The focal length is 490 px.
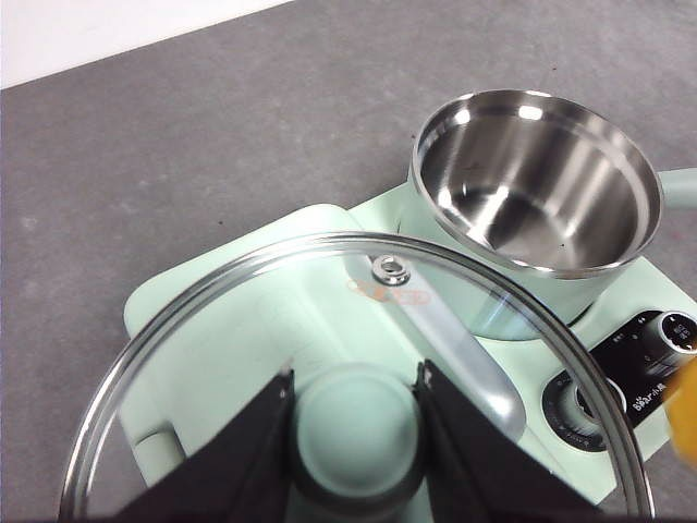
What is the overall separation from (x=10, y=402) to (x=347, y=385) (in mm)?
354

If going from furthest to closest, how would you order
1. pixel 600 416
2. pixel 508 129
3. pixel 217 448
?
pixel 508 129, pixel 600 416, pixel 217 448

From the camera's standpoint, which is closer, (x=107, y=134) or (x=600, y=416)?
(x=600, y=416)

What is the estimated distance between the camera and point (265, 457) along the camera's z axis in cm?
9.0

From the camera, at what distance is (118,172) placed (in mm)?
478

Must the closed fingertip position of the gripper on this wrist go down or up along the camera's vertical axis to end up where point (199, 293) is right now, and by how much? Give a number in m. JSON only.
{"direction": "up", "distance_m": 0.019}

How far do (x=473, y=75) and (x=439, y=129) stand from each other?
293 millimetres

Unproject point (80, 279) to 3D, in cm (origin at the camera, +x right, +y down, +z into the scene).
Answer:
(-22.8, 1.4, 41.1)

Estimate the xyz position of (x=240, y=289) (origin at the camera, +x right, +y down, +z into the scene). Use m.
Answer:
(-0.074, 0.017, 0.312)

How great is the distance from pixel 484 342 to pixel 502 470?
0.268m

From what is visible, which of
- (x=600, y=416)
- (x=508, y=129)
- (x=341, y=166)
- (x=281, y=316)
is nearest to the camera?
(x=600, y=416)

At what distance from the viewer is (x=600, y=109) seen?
57.3 centimetres

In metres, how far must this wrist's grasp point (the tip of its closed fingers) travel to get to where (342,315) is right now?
0.177

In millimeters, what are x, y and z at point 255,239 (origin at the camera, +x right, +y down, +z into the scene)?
(-69, -16, 337)

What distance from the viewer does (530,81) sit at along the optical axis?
59.6 centimetres

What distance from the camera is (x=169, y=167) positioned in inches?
19.10

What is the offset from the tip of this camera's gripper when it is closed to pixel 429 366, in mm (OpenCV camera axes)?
(16, -5, -6)

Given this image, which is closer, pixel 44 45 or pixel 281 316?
pixel 281 316

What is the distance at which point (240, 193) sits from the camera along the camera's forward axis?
1.549 feet

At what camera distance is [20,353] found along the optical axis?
372mm

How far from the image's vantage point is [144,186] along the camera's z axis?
0.470 metres

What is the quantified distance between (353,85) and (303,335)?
0.371 m

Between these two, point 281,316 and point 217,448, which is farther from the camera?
point 281,316

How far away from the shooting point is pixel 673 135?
1.823 ft

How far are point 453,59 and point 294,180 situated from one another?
0.914 feet

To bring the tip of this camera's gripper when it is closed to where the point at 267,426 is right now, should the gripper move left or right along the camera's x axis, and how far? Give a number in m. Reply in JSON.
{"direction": "left", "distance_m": 0.018}

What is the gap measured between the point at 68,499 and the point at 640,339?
1.121 ft
